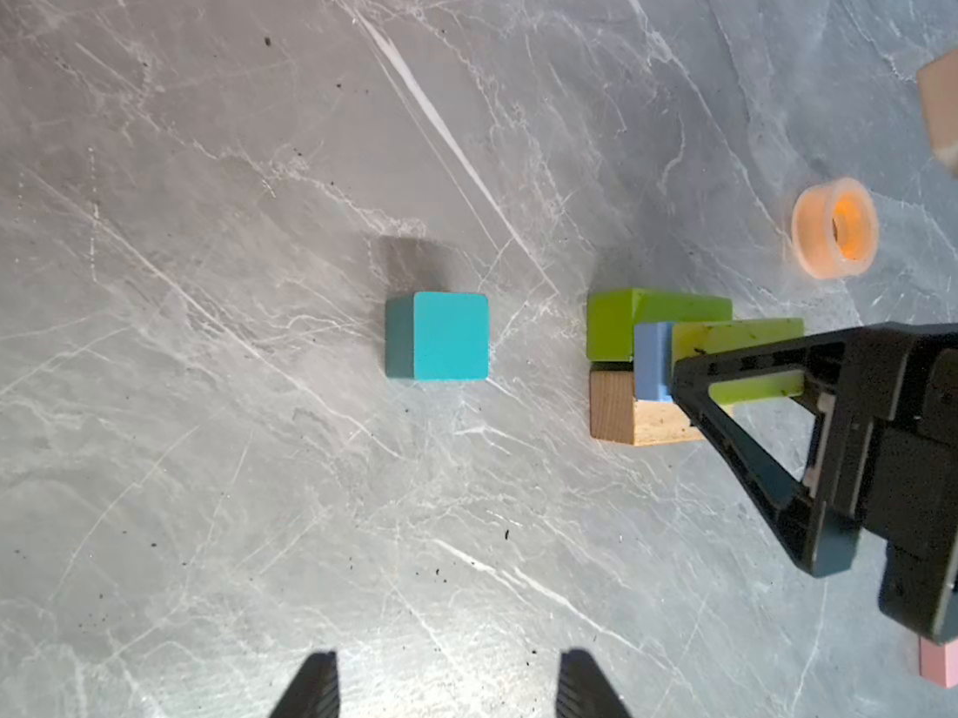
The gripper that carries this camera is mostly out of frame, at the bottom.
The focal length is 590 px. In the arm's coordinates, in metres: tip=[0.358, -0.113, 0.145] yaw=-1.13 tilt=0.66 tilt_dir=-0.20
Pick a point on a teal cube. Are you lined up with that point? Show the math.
Teal cube: pixel (441, 337)
Spot straight below the gripper: (290, 520)
Offset right in the picture ~ 0.047 m
Offset up in the picture ~ 0.062 m
Picture right, in the arm's axes = (cos(yaw), sin(yaw)) = (cos(-1.13), sin(-1.13)) = (0.427, -0.904)
Picture up, in the arm's axes = (-sin(yaw), cos(yaw)) = (0.904, 0.427)
Move = offset right * picture right + offset up * picture up = 0.047 * (0.427, -0.904) + 0.062 * (0.904, 0.427) = (0.076, -0.016) m
New position = tip + move = (0.358, -0.113) + (0.076, -0.016) = (0.434, -0.129) m
Distance to move = sqrt(0.076**2 + (-0.016)**2) = 0.078 m
Lined up (within 0.02 m)? 0.078 >= 0.02, so no
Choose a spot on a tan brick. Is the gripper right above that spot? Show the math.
Tan brick: pixel (630, 419)
Spot straight below the gripper: (290, 520)
Offset right in the picture ~ 0.137 m
Offset up in the picture ~ 0.032 m
Picture right, in the arm's axes = (cos(yaw), sin(yaw)) = (cos(-1.13), sin(-1.13)) = (0.427, -0.904)
Picture up, in the arm's axes = (-sin(yaw), cos(yaw)) = (0.904, 0.427)
Move = offset right * picture right + offset up * picture up = 0.137 * (0.427, -0.904) + 0.032 * (0.904, 0.427) = (0.087, -0.110) m
New position = tip + move = (0.358, -0.113) + (0.087, -0.110) = (0.445, -0.223) m
Distance to move = sqrt(0.087**2 + (-0.110)**2) = 0.140 m
Lined up (within 0.02 m)? 0.140 >= 0.02, so no
